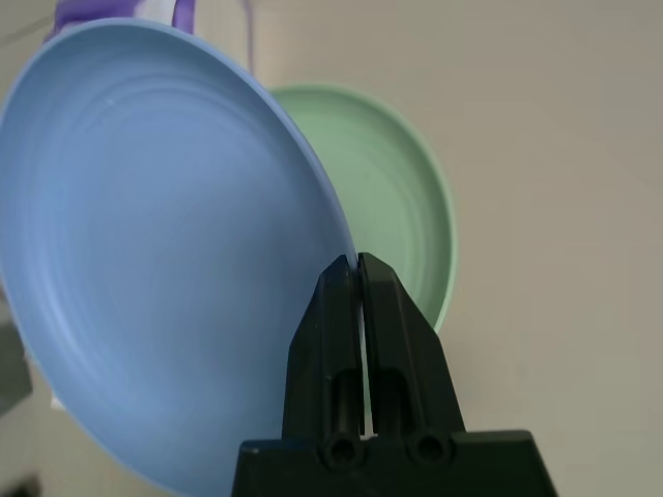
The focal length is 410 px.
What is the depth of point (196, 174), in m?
0.16
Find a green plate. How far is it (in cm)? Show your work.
Position in the image: (399, 198)
Edge pixels: (330, 85), (448, 303)
Size in pixels = sqrt((448 - 330)^2 + (303 - 85)^2) = 248 px
Actual size: about 13.0 cm
Depth = focal length * actual size / size in pixels = 410 * 13.0 / 248 = 21.5 cm
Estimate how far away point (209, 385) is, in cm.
17.9
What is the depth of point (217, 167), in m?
0.15
